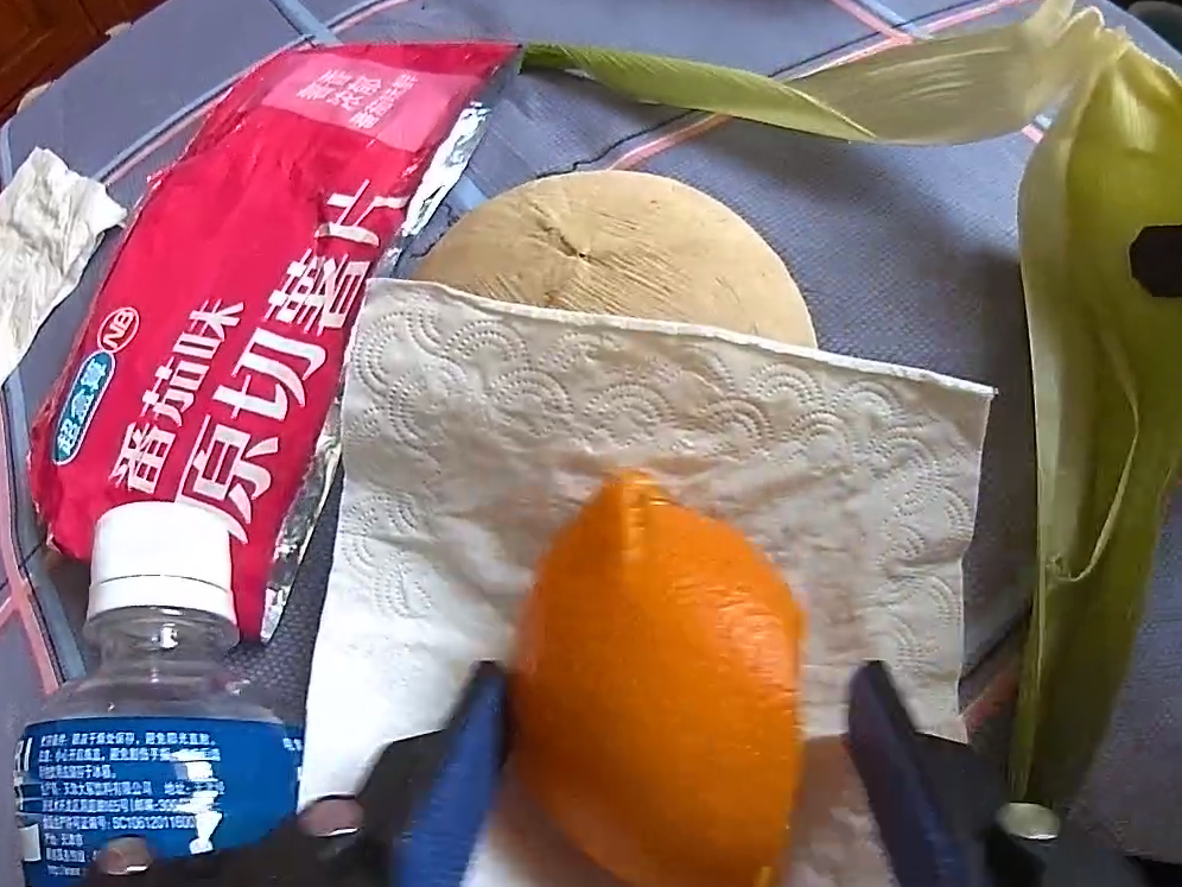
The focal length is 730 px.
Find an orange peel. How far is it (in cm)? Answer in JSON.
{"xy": [661, 677], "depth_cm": 9.8}
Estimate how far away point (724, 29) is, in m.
0.216
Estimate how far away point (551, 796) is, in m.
0.107
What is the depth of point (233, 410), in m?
0.144
